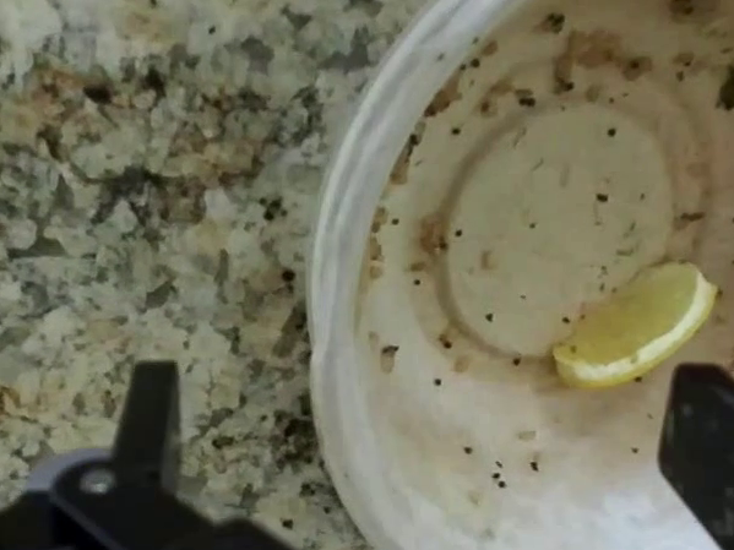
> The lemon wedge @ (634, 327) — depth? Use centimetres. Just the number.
30.1
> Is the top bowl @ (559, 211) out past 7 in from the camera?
yes
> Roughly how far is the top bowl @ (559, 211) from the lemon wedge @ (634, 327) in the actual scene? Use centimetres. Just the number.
4.6
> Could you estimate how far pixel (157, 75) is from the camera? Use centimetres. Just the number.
27.2
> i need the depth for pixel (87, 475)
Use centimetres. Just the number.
11.1
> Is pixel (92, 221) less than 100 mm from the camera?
no
